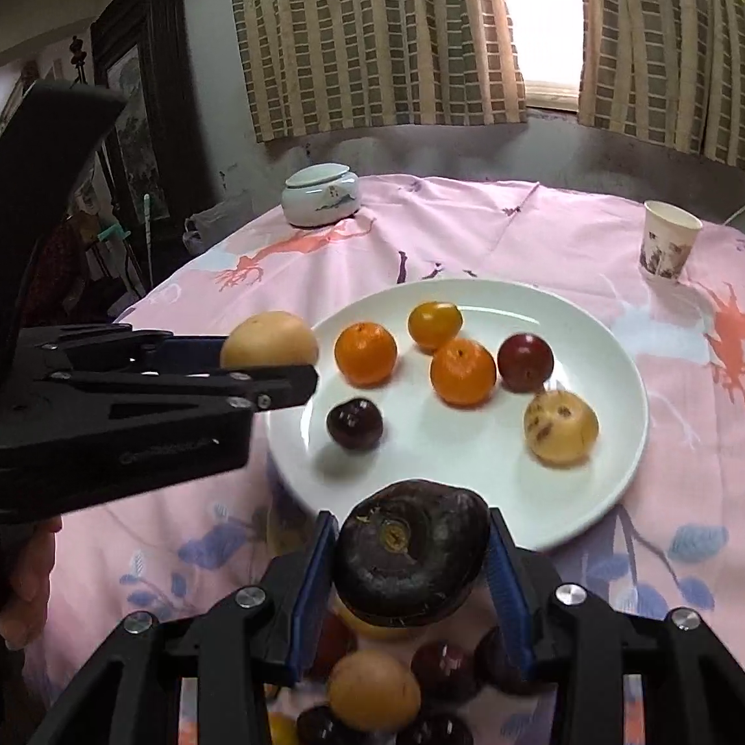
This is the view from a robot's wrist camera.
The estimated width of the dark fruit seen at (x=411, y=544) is 0.043 metres.
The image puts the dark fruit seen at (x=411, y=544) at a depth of 0.114 metres.
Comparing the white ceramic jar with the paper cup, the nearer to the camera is the paper cup.
